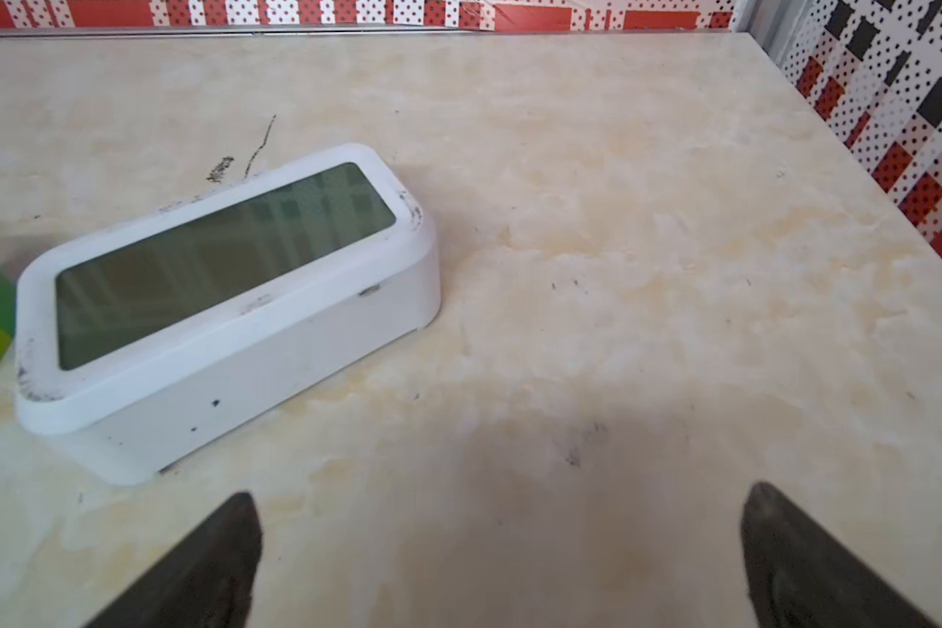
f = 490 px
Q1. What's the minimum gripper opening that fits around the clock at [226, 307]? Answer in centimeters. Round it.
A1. 8 centimeters wide.

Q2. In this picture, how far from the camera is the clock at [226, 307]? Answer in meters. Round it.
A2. About 0.16 meters from the camera.

